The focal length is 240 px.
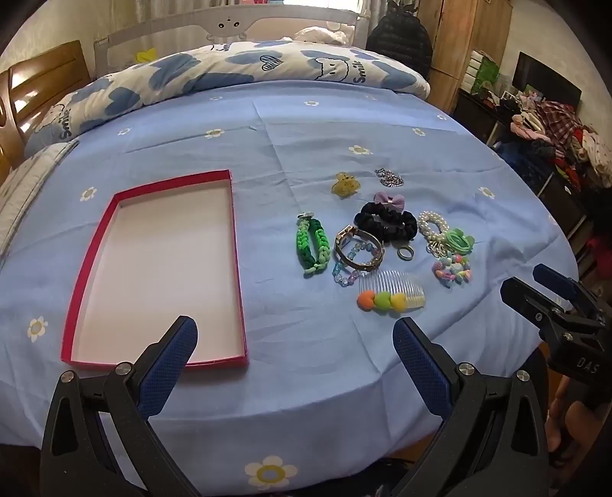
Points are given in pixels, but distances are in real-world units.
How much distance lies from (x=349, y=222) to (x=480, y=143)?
0.812 meters

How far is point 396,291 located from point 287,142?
1.215 feet

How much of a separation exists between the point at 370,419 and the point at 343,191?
0.309 metres

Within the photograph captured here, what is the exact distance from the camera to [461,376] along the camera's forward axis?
0.193 feet

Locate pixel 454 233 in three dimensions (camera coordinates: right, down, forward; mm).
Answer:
(237, -28, 292)

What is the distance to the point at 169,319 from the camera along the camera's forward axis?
0.703 feet

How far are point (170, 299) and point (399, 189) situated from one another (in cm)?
39.3

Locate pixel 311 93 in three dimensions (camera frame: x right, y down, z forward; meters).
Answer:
(0.057, -0.572, 0.712)

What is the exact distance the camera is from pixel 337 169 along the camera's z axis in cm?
40.7

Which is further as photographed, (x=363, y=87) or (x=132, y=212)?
(x=363, y=87)

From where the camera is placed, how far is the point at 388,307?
228 mm

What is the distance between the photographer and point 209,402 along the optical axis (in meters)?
0.165

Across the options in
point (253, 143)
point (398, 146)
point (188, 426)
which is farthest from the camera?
point (398, 146)

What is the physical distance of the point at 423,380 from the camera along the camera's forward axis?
7.5 cm

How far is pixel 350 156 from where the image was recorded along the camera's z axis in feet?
1.459

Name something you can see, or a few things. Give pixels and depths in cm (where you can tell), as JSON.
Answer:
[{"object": "black scrunchie", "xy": [386, 221], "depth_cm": 32.4}, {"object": "watch", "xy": [355, 244], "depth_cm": 29.4}, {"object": "green braided bracelet", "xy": [313, 244]}, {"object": "chain", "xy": [389, 177]}, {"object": "wardrobe", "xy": [466, 41]}, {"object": "shallow red box", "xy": [231, 244], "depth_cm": 28.3}]

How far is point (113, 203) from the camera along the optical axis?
0.304m

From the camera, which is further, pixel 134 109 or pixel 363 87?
pixel 363 87
